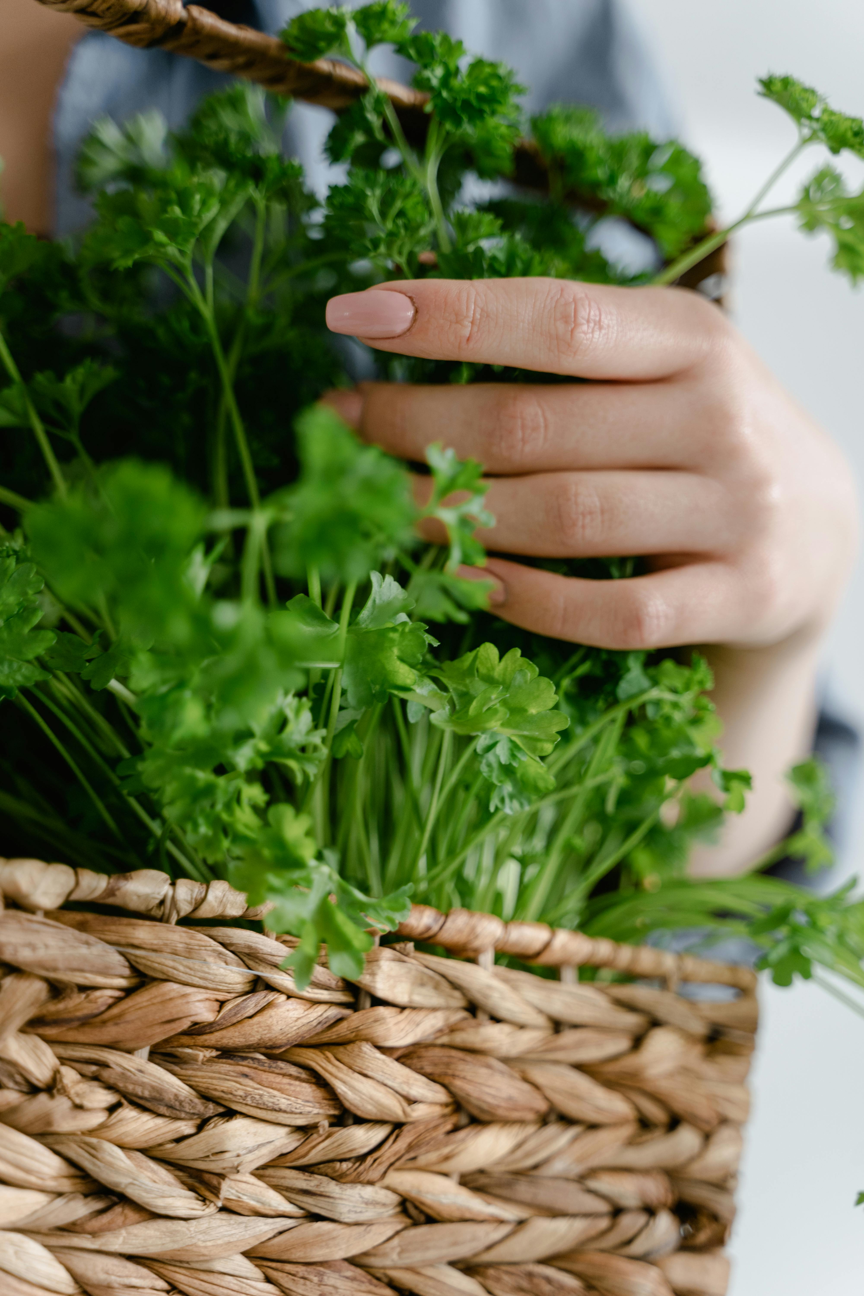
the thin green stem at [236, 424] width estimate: 2 mm.
